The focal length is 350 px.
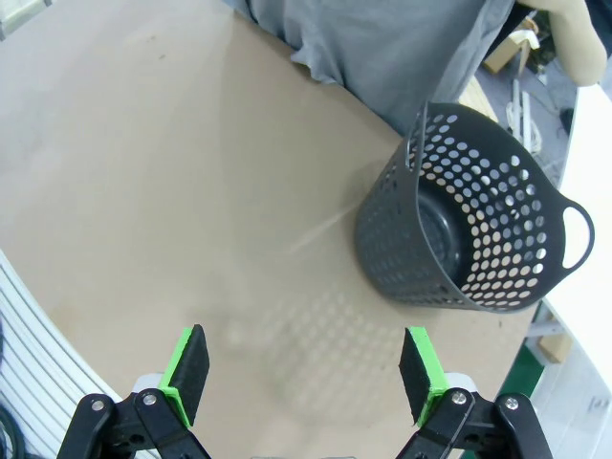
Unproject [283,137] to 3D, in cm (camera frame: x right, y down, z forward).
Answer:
(-3.6, -15.4, 51.0)

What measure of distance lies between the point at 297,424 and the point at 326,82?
53.2 centimetres

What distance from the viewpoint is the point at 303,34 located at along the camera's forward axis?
0.499 metres

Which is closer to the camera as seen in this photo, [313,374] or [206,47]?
[313,374]

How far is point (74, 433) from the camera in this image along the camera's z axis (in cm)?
6.7

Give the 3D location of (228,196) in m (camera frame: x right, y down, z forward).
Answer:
(-0.108, -0.058, 0.465)

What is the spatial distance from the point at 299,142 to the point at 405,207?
0.252 m

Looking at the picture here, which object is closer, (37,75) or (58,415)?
(58,415)

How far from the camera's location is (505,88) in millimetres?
1973

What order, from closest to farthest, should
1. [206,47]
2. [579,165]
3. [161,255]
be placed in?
[161,255] < [206,47] < [579,165]

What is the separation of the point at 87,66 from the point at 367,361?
0.658 metres

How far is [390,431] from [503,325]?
27.4 cm

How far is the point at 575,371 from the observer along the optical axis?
1235 millimetres

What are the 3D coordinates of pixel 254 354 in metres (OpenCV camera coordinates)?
(-0.066, 0.147, 0.421)

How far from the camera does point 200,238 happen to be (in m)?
0.441

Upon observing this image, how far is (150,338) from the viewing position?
392mm

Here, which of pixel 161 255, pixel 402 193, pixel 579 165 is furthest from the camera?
pixel 579 165

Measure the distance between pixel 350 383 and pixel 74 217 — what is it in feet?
1.454

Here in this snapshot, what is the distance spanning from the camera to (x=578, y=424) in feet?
3.593

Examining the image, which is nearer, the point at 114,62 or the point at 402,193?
the point at 402,193

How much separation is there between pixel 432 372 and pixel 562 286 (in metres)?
0.733

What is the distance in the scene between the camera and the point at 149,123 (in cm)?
46.3

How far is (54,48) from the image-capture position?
17.75 inches
